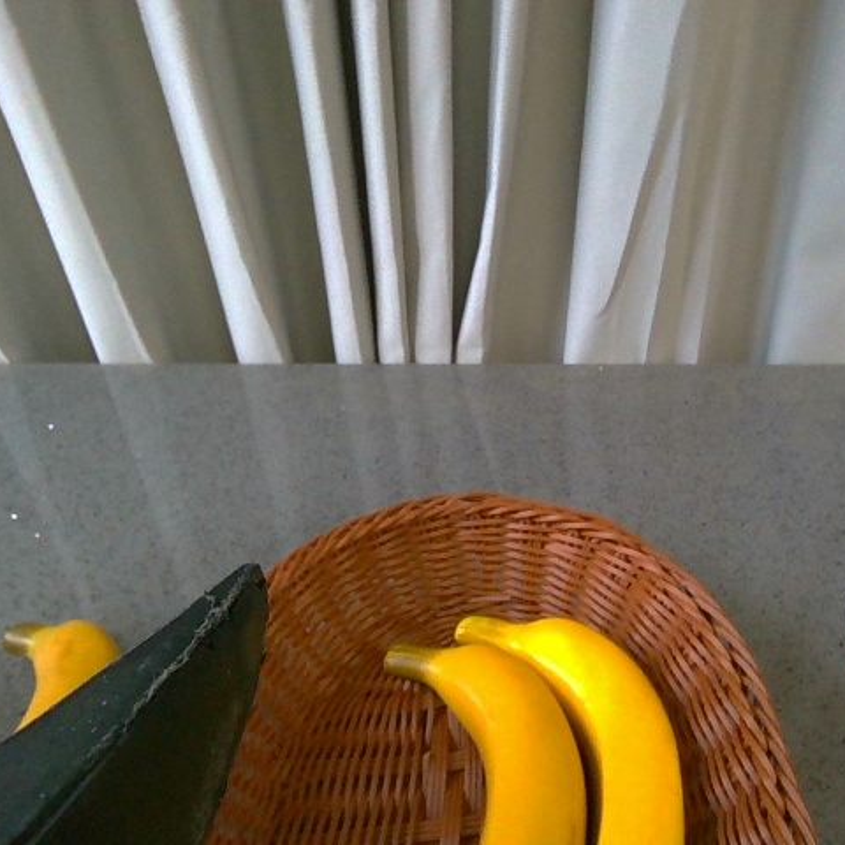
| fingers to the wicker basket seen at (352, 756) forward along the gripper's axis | 124 millimetres |
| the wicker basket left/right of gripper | left |
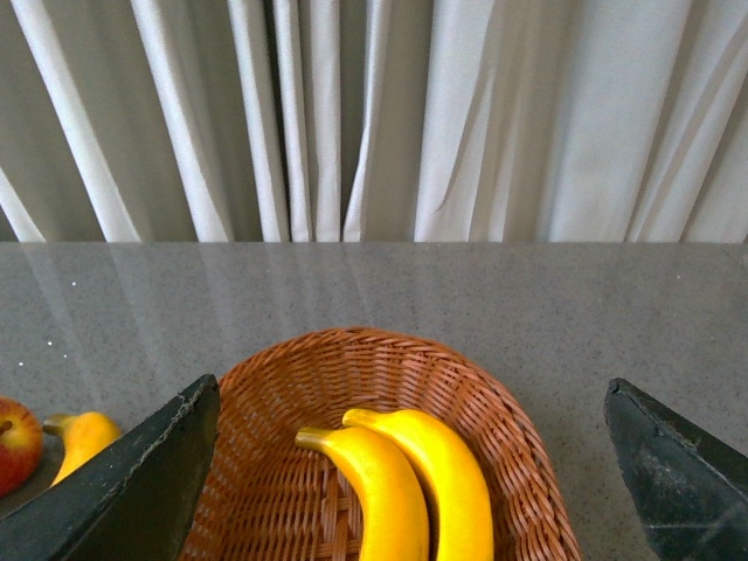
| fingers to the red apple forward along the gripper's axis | 167 millimetres |
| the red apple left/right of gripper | left |
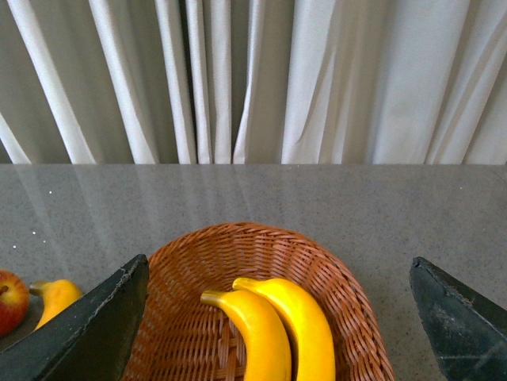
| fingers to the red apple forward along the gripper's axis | 160 millimetres |
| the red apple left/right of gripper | left |
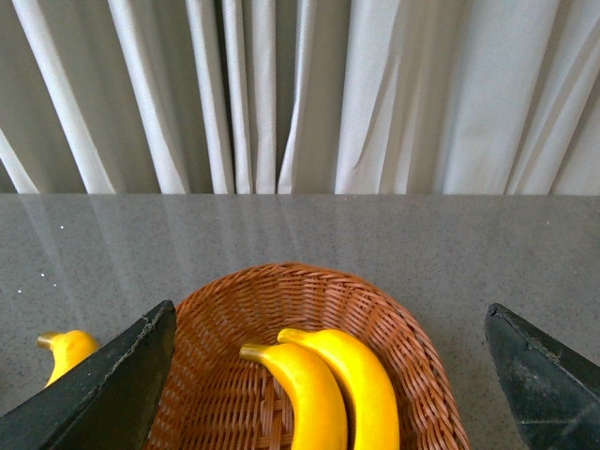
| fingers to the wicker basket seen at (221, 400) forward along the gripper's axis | 126 millimetres |
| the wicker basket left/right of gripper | left |
